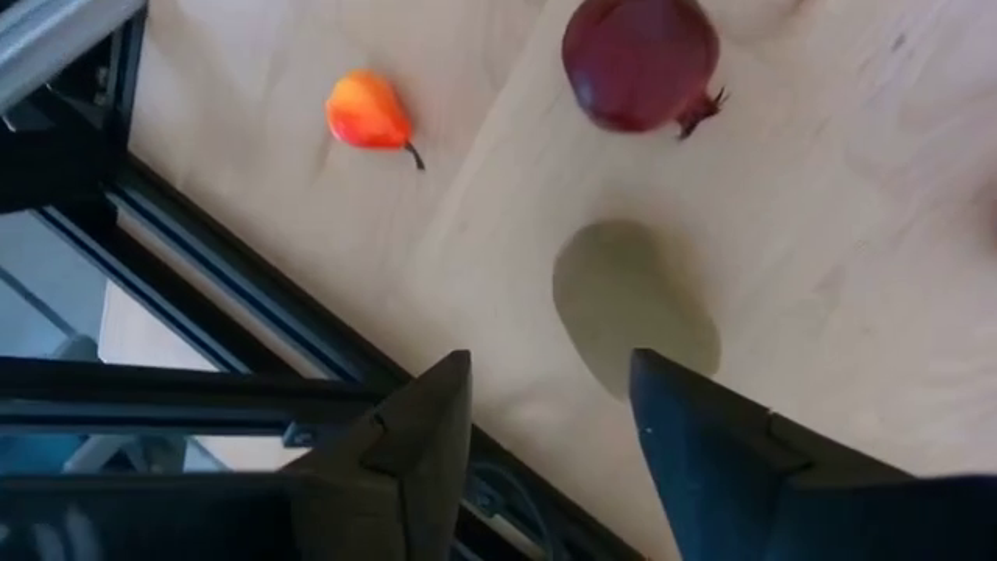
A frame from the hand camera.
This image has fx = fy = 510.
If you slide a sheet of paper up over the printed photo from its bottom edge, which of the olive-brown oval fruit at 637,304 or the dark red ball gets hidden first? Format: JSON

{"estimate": "the olive-brown oval fruit"}

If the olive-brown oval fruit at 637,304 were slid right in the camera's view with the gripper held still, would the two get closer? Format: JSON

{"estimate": "no"}

